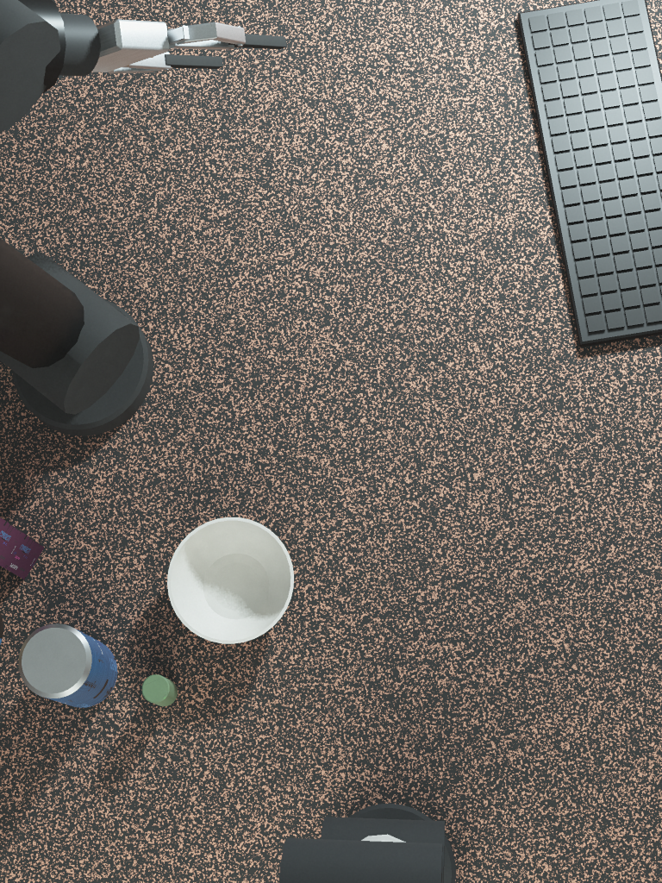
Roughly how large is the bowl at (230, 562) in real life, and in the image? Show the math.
Actual size ≈ 11.8 cm
Endpoints: (230, 517), (230, 643)
Size in the image = 643 - 517 = 126 px
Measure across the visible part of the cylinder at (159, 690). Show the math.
Actual size ≈ 2.5 cm
Endpoints: (153, 702), (166, 677)
Size in the image = sqrt((166 - 153)^2 + (702 - 677)^2) = 28 px
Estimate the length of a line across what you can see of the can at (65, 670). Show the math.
Actual size ≈ 6.3 cm
Endpoints: (51, 698), (84, 634)
Size in the image = sqrt((84 - 51)^2 + (698 - 634)^2) = 72 px
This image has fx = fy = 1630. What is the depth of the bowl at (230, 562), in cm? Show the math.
Distance from the camera = focal length * actual size / size in the image = 1630 * 11.8 / 126 = 152.7 cm
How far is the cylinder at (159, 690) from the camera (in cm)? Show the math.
Distance from the camera = focal length * actual size / size in the image = 1630 * 2.5 / 28 = 145.5 cm
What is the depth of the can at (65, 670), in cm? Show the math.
Distance from the camera = focal length * actual size / size in the image = 1630 * 6.3 / 72 = 142.6 cm
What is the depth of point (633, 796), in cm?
148.9
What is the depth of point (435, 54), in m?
1.672
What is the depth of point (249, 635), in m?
1.514
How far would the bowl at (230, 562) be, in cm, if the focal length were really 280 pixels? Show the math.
Distance from the camera = focal length * actual size / size in the image = 280 * 11.8 / 126 = 26.2 cm
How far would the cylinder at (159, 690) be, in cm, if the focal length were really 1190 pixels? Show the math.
Distance from the camera = focal length * actual size / size in the image = 1190 * 2.5 / 28 = 106.2 cm
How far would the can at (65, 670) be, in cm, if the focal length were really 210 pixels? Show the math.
Distance from the camera = focal length * actual size / size in the image = 210 * 6.3 / 72 = 18.4 cm
